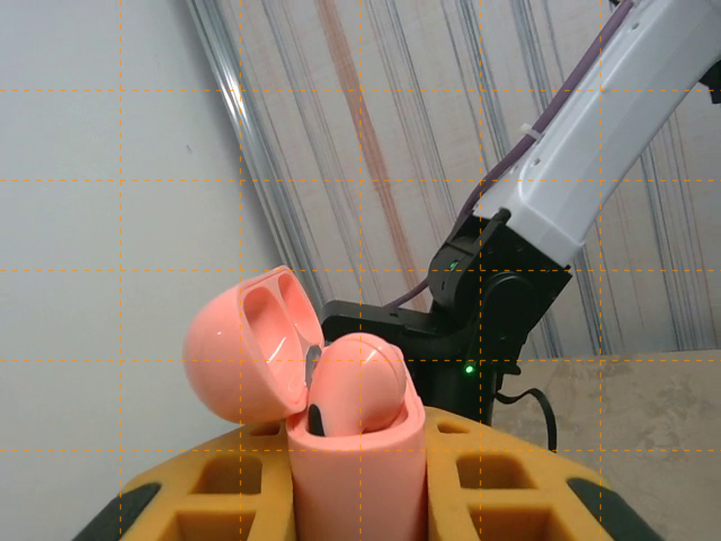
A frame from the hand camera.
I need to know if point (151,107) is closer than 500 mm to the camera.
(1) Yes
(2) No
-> 2
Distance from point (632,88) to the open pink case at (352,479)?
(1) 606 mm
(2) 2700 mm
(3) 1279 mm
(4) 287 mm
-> 4
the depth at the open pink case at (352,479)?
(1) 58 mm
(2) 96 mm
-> 1
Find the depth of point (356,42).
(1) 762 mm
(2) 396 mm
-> 1
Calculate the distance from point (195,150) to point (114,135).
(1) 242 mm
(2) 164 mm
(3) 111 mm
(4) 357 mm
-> 2
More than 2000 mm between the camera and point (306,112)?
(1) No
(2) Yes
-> 1
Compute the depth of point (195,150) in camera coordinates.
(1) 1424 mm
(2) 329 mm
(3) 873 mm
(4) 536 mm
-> 3
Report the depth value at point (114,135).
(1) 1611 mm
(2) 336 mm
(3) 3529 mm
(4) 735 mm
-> 4
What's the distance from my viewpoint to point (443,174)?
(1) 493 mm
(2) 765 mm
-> 2
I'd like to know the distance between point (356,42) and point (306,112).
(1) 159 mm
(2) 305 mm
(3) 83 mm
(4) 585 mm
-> 1
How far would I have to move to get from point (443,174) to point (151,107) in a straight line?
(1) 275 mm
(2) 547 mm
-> 2
